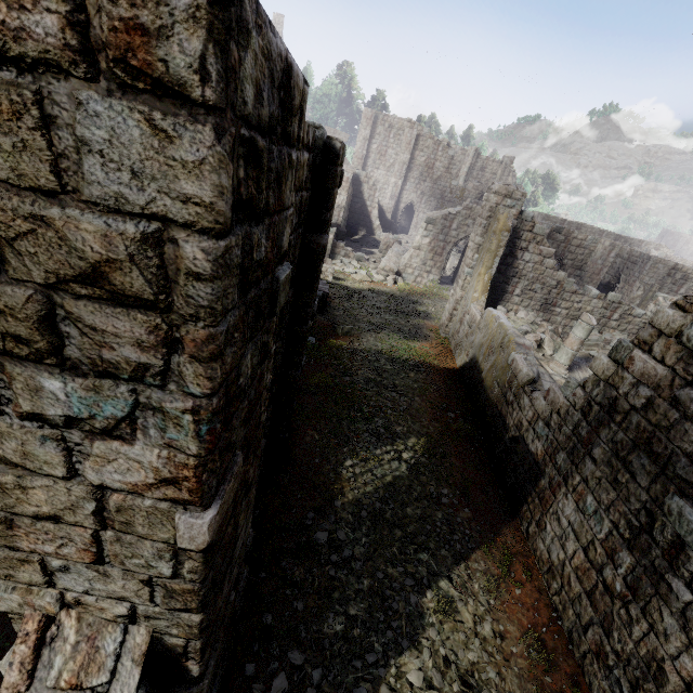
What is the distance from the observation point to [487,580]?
6523 millimetres

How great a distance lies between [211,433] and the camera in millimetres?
1525

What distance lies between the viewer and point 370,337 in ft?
51.6

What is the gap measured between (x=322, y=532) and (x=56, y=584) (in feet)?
17.0

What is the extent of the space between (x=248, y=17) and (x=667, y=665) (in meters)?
7.46

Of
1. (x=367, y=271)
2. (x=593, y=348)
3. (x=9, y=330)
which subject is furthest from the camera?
(x=367, y=271)

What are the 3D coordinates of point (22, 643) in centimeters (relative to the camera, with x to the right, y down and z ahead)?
(-199, 182, 212)

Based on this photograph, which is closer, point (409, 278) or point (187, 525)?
point (187, 525)

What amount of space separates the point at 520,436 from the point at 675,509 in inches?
160

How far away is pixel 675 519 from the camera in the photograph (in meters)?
4.72

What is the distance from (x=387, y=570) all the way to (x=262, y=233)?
6.68 m

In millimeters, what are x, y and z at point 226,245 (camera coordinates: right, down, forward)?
(-416, -352, 1206)

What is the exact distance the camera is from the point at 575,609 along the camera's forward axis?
19.5ft

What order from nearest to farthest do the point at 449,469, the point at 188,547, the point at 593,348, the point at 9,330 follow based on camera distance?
the point at 9,330, the point at 188,547, the point at 449,469, the point at 593,348

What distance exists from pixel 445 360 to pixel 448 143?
43.5m

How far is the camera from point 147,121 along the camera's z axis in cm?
98

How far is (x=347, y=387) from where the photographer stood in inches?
450

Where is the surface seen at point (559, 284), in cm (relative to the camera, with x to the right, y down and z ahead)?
(1016, -297, 1655)

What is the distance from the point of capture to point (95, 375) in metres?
1.38

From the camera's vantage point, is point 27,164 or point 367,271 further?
point 367,271

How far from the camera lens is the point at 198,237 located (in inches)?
44.0

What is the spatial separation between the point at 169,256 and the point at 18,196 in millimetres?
475
